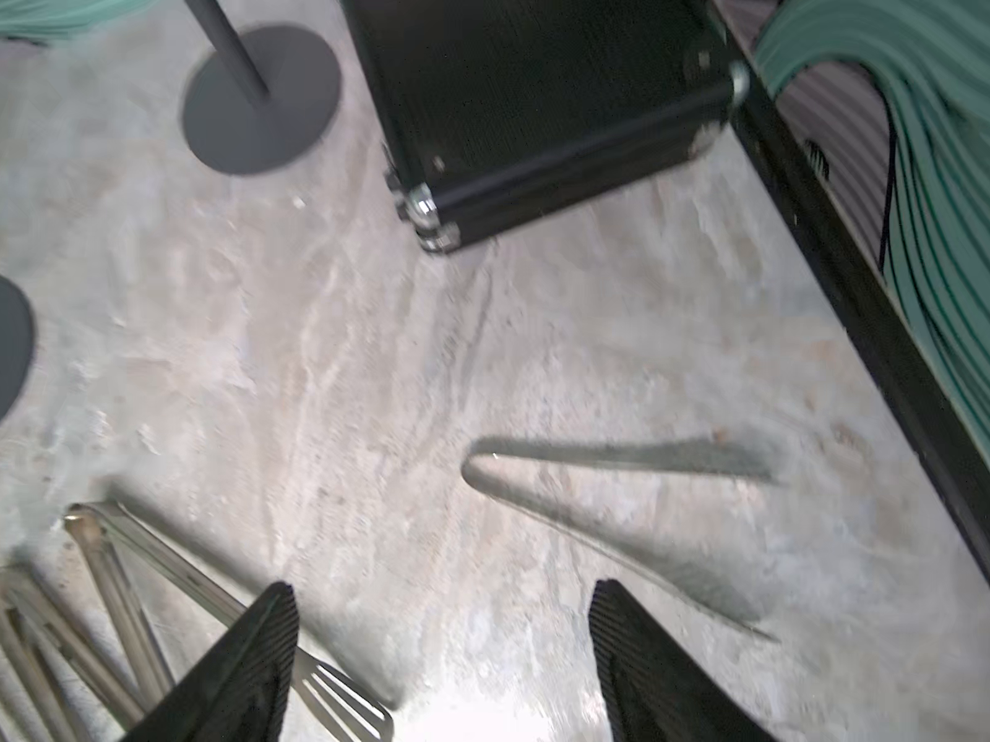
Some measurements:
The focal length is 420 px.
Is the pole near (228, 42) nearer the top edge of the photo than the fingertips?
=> Yes.
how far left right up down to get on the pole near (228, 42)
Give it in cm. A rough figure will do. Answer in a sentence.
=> Aligning the claw with the pole near (228, 42) in the gripper's frame takes 16 cm left and 15 cm up.
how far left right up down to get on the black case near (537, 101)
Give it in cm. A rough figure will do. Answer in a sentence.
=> Aligning the claw with the black case near (537, 101) in the gripper's frame takes 6 cm right and 11 cm up.
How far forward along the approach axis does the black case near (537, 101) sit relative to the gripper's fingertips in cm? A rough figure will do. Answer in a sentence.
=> To be level with the black case near (537, 101), the gripper must still advance 24 cm.
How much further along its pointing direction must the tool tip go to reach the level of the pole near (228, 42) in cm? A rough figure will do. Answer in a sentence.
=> The axial distance from the jaws to the pole near (228, 42) is 31 cm.
